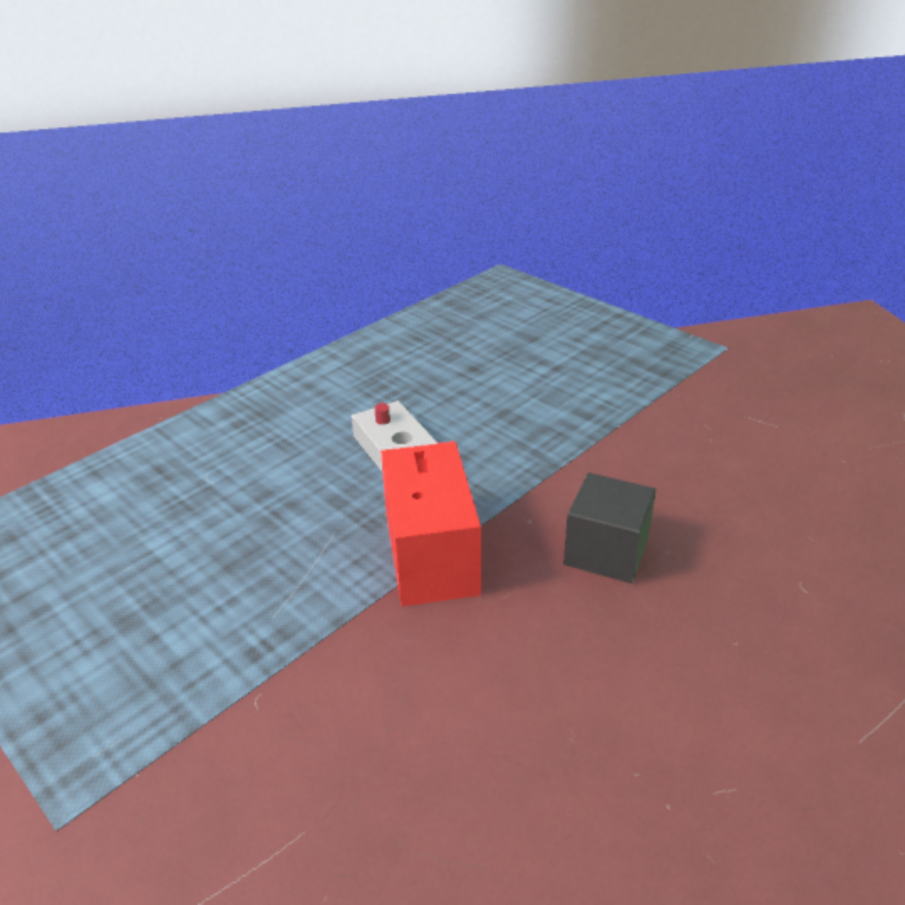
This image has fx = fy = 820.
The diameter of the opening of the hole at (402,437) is 1.2 cm.
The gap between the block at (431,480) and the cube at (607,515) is 4.3 cm.
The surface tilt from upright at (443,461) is 90 deg.
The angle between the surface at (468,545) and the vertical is 0 deg.
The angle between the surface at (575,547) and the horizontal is 90 deg.
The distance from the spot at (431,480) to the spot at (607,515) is 8.3 cm.
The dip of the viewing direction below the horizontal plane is 37 deg.
